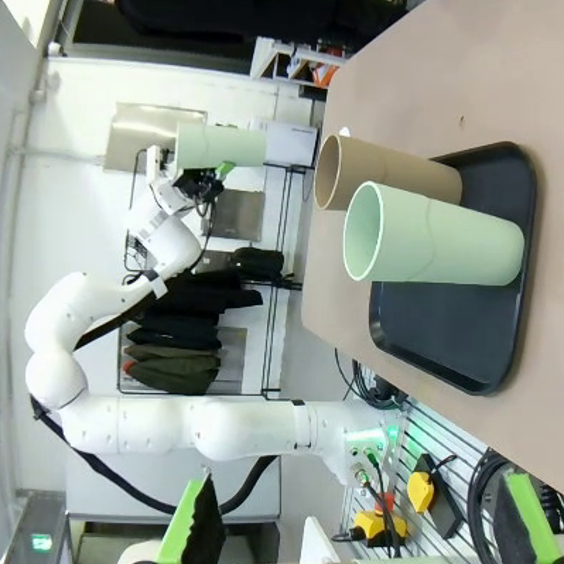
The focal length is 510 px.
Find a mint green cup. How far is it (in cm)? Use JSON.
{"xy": [403, 236], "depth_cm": 41.0}
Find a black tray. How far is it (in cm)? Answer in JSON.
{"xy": [450, 330], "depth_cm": 59.4}
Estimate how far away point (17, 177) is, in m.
3.369
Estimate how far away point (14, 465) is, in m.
3.750
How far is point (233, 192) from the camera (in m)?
4.057
